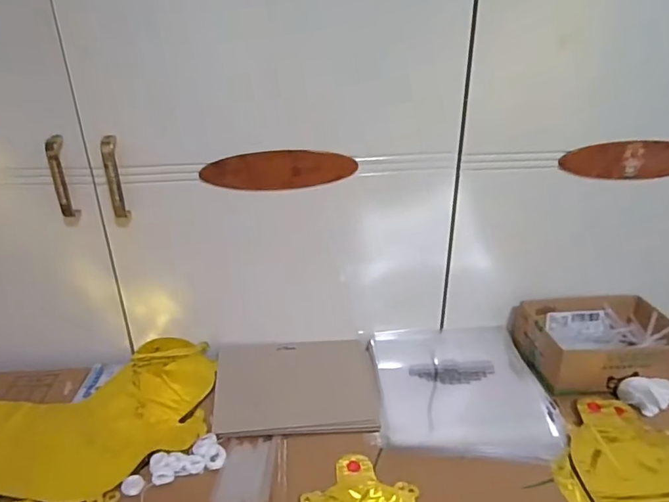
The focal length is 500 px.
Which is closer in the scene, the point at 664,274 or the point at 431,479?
the point at 431,479

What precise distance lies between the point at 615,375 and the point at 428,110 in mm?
422

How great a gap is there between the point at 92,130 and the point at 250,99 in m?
0.21

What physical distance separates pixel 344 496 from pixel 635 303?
0.52 m

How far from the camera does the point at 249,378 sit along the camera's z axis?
26.51 inches

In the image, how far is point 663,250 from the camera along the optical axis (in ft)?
4.40

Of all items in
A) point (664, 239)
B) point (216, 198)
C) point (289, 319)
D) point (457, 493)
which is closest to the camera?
point (457, 493)

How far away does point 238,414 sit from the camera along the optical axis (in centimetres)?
61.8

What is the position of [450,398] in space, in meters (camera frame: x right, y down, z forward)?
(0.185, 0.235, 0.804)

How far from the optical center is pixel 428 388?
81.5 cm

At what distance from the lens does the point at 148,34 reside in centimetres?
63.6

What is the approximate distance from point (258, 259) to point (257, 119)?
0.20 meters

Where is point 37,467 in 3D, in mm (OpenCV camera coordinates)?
(-323, 235, 537)

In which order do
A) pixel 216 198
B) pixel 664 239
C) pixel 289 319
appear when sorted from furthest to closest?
1. pixel 664 239
2. pixel 289 319
3. pixel 216 198

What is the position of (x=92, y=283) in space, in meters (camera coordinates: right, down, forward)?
(-0.337, 0.045, 0.689)

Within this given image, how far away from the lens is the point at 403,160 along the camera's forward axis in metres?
0.67

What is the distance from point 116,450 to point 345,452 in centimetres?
26.1

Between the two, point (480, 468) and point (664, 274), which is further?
point (664, 274)

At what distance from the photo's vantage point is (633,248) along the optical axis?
1413mm

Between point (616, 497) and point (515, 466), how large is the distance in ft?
0.32

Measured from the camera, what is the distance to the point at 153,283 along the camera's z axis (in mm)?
680

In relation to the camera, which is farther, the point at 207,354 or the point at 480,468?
the point at 207,354

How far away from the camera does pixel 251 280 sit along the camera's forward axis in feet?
2.31
